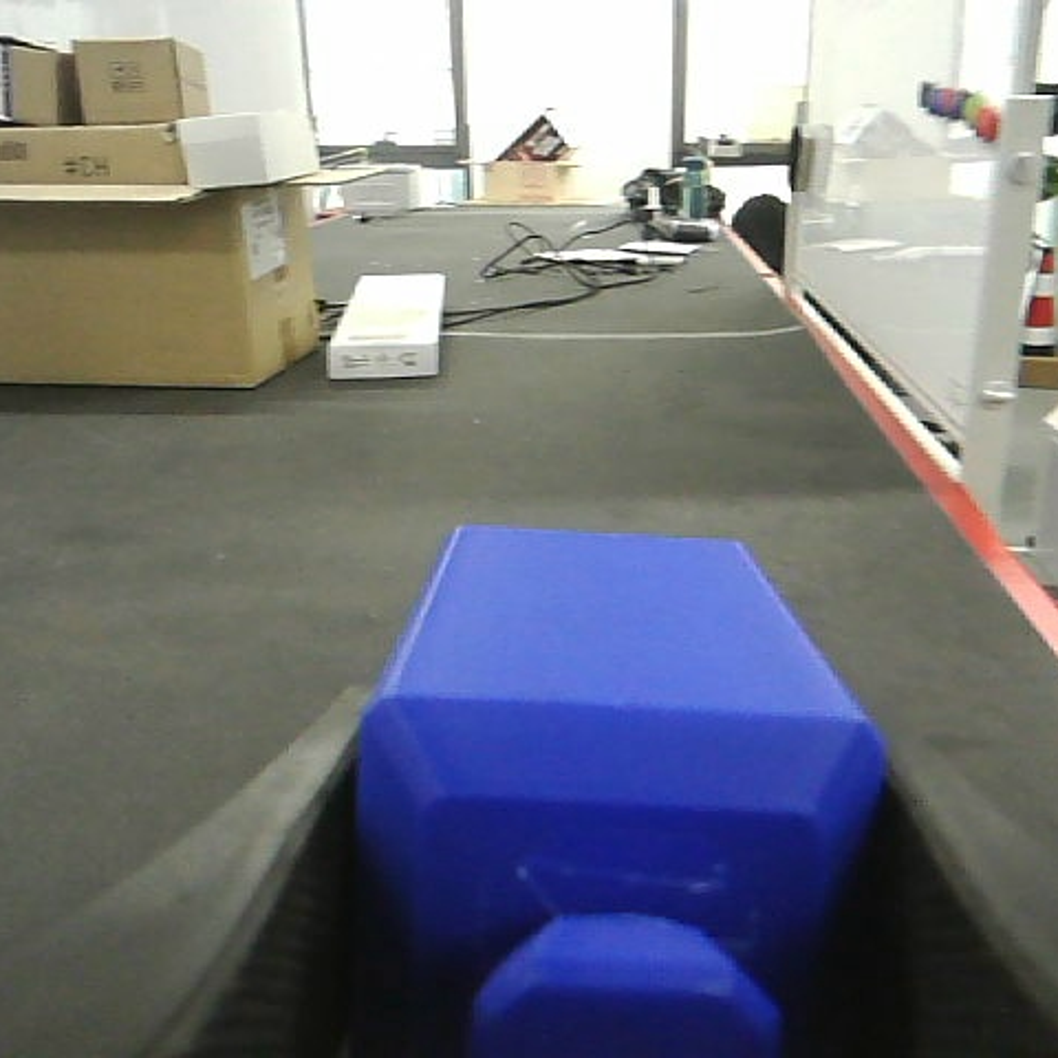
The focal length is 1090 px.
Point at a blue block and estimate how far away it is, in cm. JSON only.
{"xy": [600, 986], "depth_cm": 8.0}
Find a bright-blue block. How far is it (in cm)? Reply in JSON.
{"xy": [609, 726], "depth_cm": 9.3}
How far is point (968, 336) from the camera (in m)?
1.052
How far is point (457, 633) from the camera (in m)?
0.108
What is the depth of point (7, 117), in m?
1.312
